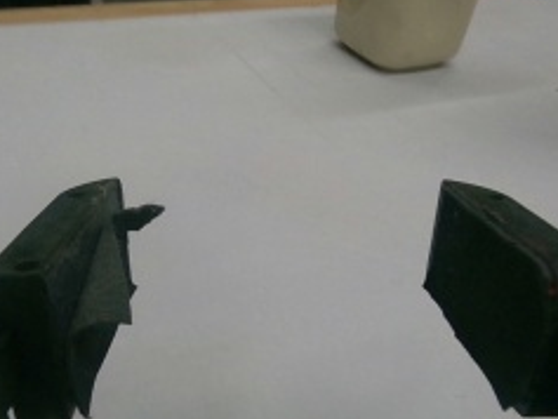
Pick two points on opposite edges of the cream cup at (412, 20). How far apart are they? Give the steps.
Actual size ≈ 9.7 cm
Edges: (335, 20), (469, 20)
Size in the image = 469 − 335 = 134 px
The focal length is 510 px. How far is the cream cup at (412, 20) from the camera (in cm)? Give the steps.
Depth = focal length × actual size ÷ size in the image = 510 × 9.7 ÷ 134 = 36.9 cm
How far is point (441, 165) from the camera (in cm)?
28.9
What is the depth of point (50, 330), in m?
0.075
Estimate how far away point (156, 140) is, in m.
0.282
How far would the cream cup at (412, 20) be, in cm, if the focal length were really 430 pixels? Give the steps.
Depth = focal length × actual size ÷ size in the image = 430 × 9.7 ÷ 134 = 31.1 cm
